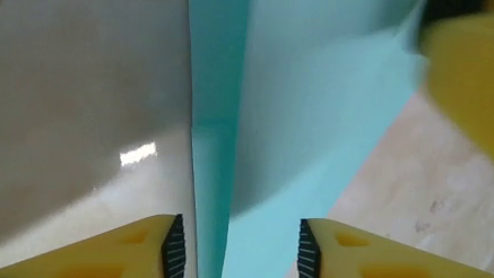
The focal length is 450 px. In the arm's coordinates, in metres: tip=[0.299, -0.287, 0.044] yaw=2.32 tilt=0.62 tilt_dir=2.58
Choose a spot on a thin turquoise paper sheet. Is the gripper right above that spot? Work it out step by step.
Thin turquoise paper sheet: at (330, 69)
Where the gripper would land: (181, 180)
Offset right in the picture ≈ 0.049 m
Offset up in the picture ≈ 0.023 m
Picture right, in the arm's axes = (cos(yaw), sin(yaw)) = (cos(2.32), sin(2.32)) = (-0.681, 0.732)
Picture up, in the arm's axes = (-sin(yaw), cos(yaw)) = (-0.732, -0.681)
Move = offset right · picture right + offset up · picture up = 0.049 · (-0.681, 0.732) + 0.023 · (-0.732, -0.681) = (-0.050, 0.020) m
New position = tip + move = (0.299, -0.287) + (-0.050, 0.020) = (0.249, -0.267) m
Length of the move = √((-0.050)² + 0.020²) = 0.054 m
Lined up (within 0.02 m)? 0.054 ≥ 0.02, so no
